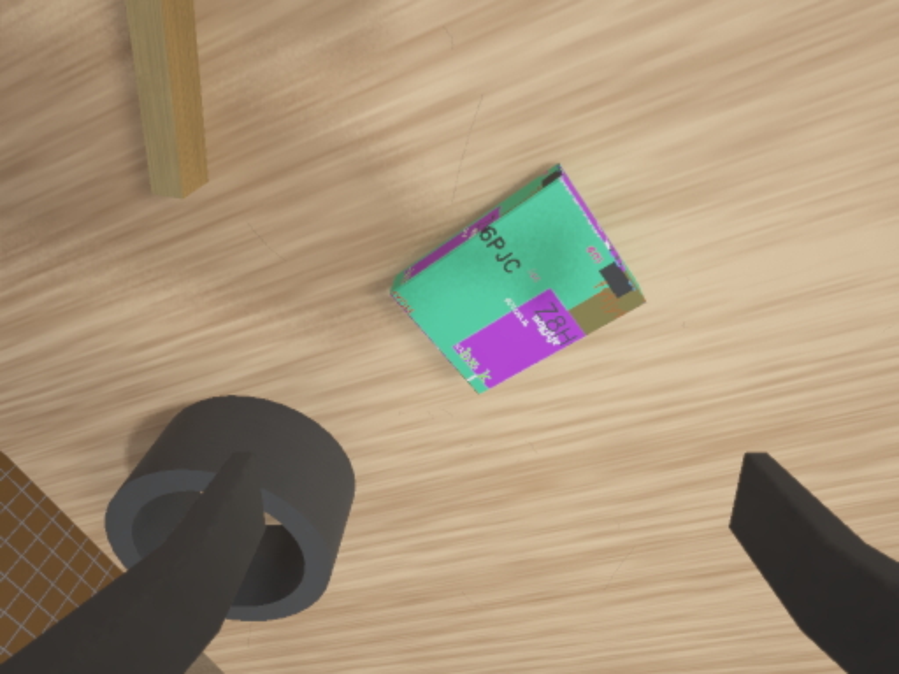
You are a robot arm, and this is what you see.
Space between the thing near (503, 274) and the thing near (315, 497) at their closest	3.1in
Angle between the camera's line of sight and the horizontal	58°
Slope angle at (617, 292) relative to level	0°
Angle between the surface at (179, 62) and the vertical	0°
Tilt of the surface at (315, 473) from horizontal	90°
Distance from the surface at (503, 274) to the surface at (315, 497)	4.9in
